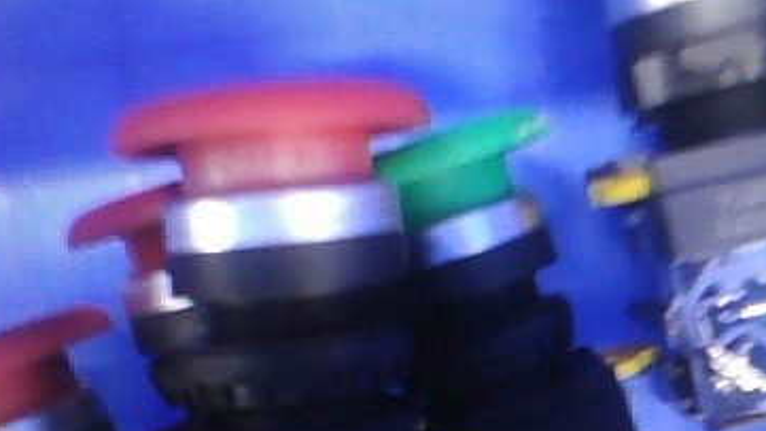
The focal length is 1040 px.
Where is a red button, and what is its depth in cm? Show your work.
Location: (264, 132)
Opposite edges: (116, 150), (426, 121)
Span in the image = √((426 - 116)² + (150 - 121)²) = 311 px
Physical span ≈ 3.6 cm
Distance = focal length × physical span / span in the image = 1040 × 3.6 / 311 = 12.0 cm
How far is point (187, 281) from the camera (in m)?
0.121
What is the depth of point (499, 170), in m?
0.143
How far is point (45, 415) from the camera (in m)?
0.142
